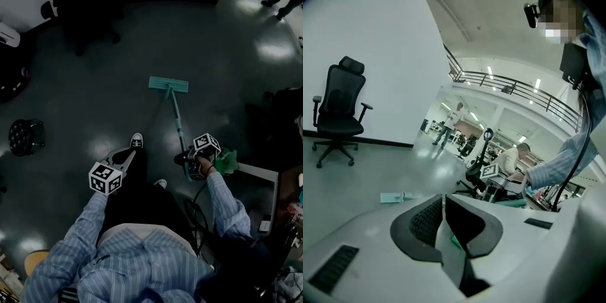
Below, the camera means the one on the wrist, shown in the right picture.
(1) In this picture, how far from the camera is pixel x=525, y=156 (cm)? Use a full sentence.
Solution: Measured from the camera, pixel x=525, y=156 is 121.6 centimetres away.
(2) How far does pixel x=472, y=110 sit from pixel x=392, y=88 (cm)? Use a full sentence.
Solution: The Euclidean distance from pixel x=392, y=88 to pixel x=472, y=110 measures 481.1 centimetres.
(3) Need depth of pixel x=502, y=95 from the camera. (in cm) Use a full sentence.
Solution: From where the picture was taken, pixel x=502, y=95 is about 274.3 centimetres away.
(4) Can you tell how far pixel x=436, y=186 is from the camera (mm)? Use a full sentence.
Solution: Relative to the camera, pixel x=436, y=186 sits at a depth of 1374 millimetres.
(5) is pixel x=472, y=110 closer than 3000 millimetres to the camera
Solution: no
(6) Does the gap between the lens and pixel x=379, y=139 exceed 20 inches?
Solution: yes
